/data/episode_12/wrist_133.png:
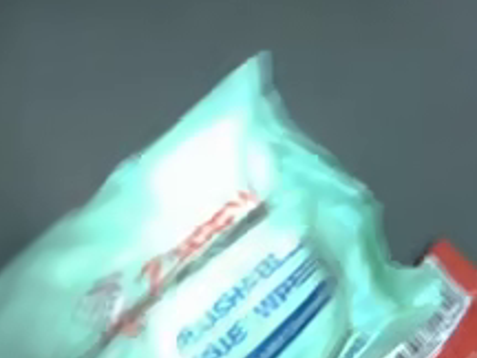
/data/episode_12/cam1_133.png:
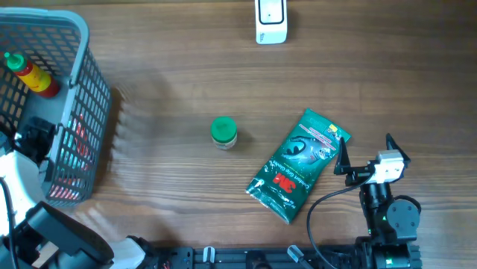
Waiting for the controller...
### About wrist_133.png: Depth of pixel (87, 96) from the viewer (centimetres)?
16.8 cm

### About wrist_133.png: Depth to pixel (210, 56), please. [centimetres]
17.9 cm

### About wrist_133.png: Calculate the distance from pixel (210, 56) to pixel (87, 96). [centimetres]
3.3 cm

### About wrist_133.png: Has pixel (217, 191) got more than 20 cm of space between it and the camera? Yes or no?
No

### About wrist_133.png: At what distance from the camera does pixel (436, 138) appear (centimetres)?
20.2 cm

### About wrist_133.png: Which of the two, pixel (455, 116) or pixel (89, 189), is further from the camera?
Pixel (455, 116)

